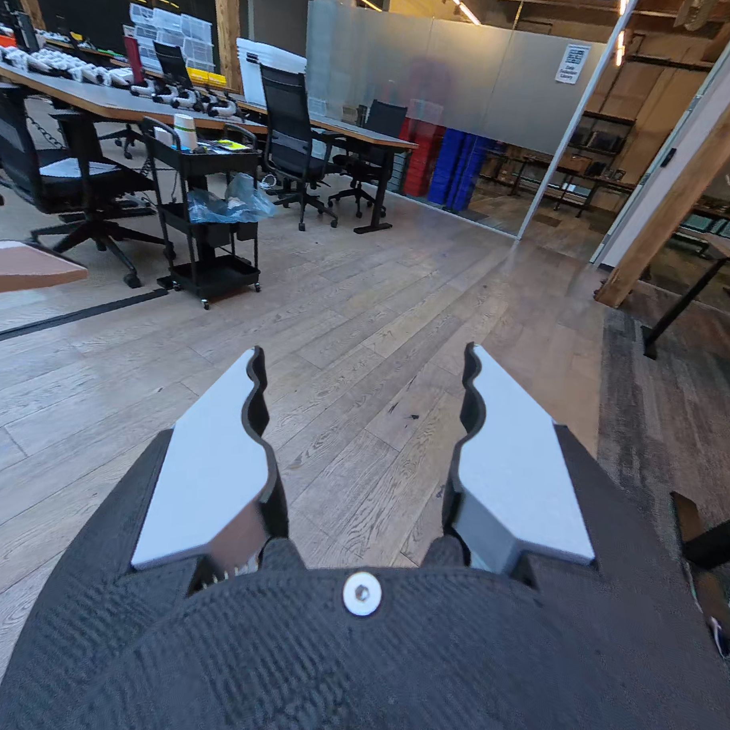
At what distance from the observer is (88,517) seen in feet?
2.726

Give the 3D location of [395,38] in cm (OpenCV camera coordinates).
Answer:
(37.8, -398.4, 399.9)

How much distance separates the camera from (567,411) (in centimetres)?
155.6

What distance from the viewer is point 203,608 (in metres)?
0.048

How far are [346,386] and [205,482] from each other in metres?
1.330

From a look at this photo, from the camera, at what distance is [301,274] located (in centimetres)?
214.9

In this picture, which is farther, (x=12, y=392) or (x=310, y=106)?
(x=310, y=106)

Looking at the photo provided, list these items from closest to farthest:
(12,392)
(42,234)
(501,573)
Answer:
(501,573) < (12,392) < (42,234)

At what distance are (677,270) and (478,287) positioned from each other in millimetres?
4250

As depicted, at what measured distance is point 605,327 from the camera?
2.459 metres

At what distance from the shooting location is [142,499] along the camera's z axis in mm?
69

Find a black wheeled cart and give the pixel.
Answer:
[222,279]

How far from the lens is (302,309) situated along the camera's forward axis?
1819 mm

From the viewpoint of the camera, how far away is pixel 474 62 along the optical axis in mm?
3691

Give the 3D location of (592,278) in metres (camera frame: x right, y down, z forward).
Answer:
(2.431, -0.918, 3.433)

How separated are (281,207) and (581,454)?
3.614m

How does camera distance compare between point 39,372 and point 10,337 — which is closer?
point 39,372
